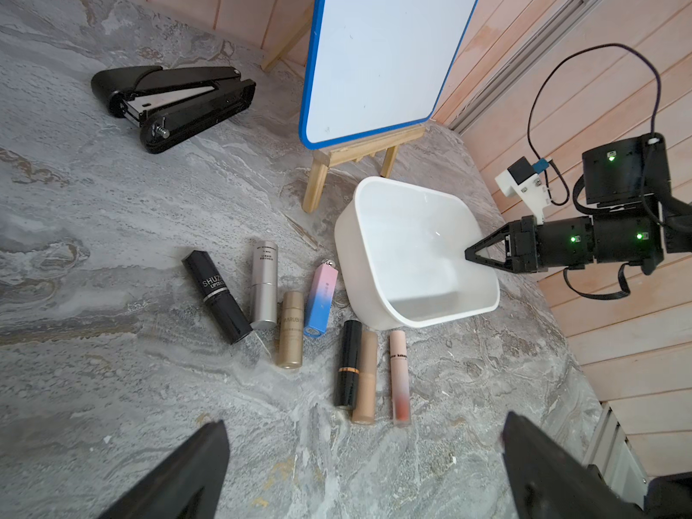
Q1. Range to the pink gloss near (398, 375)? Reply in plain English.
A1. The depth of the pink gloss near (398, 375) is 30.5 cm.

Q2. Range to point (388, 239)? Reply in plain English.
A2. The depth of point (388, 239) is 40.3 cm.

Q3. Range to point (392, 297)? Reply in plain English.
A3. The depth of point (392, 297) is 36.1 cm.

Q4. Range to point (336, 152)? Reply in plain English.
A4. The depth of point (336, 152) is 27.9 cm.

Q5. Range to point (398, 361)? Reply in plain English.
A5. The depth of point (398, 361) is 31.1 cm.

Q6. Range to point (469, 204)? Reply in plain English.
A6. The depth of point (469, 204) is 61.8 cm.

